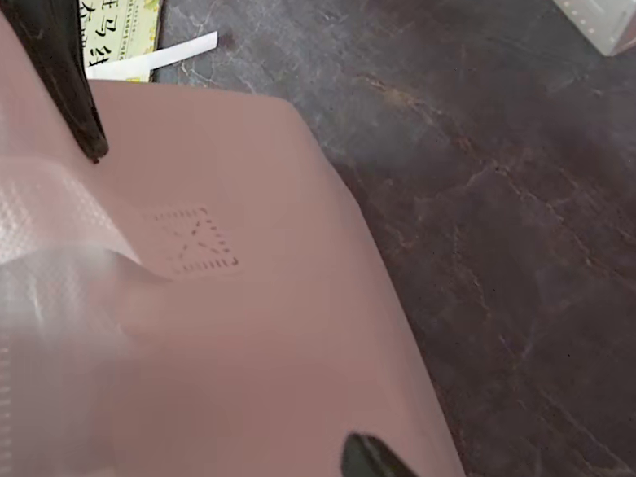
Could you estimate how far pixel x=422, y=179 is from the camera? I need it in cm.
It's 35.1 cm away.
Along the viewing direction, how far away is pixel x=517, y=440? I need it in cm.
It's roughly 32.3 cm from the lens.
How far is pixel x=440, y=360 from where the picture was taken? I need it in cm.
Somewhere near 33.3 cm.
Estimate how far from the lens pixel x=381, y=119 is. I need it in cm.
Close to 36.2 cm.
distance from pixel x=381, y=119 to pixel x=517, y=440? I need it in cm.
I'd say 16.9 cm.
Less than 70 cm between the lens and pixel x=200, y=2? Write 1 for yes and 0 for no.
1
